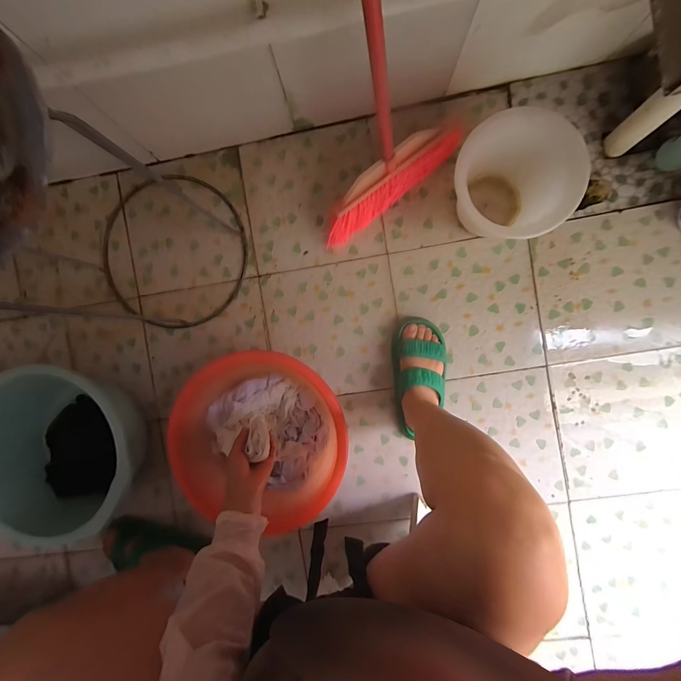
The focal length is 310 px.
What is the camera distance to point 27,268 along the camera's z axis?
2.530ft

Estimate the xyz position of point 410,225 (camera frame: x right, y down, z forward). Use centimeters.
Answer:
(15.5, -25.6, 68.7)

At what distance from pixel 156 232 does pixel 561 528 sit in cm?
113.7

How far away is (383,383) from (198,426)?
0.414m

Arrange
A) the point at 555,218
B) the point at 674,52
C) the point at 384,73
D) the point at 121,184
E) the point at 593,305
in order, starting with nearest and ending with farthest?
the point at 674,52 → the point at 384,73 → the point at 555,218 → the point at 593,305 → the point at 121,184

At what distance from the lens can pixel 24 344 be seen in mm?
800

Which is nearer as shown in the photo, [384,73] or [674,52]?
[674,52]

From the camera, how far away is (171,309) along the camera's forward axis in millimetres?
753

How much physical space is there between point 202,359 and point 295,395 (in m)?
0.263

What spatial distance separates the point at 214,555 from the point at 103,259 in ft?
2.357

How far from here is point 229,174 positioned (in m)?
0.713

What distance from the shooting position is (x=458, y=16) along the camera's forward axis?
1.620ft

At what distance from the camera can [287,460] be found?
0.665m

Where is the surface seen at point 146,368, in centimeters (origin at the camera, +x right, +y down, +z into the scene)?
(-47.9, 6.8, 75.9)

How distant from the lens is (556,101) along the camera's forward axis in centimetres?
64.5

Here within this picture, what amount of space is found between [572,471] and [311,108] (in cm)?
94.7

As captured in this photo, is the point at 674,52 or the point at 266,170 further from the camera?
the point at 266,170

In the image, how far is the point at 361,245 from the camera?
703mm

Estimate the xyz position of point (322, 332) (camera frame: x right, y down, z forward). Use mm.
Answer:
(-43, -18, 711)

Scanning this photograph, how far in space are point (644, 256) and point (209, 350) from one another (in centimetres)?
97.9

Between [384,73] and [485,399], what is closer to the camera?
[384,73]

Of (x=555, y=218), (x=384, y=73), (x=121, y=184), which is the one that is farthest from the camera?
(x=121, y=184)

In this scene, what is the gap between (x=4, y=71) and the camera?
28.9cm
